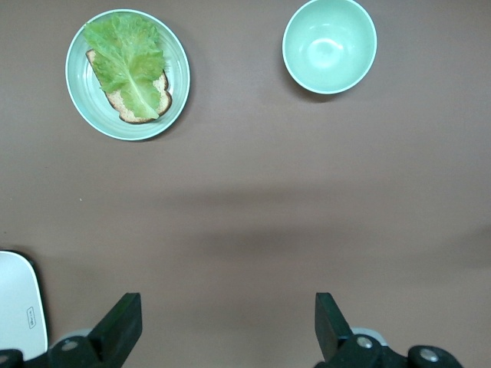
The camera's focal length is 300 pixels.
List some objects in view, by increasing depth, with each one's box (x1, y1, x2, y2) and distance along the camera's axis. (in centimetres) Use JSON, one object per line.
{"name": "green lettuce leaf", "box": [84, 13, 164, 119], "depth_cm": 45.5}
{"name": "mint green bowl", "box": [282, 0, 377, 94], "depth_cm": 46.7}
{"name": "bread slice", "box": [86, 50, 172, 123], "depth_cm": 48.1}
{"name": "mint green plate", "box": [65, 9, 190, 140], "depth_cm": 48.7}
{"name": "white plastic device", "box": [0, 251, 48, 361], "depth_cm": 51.5}

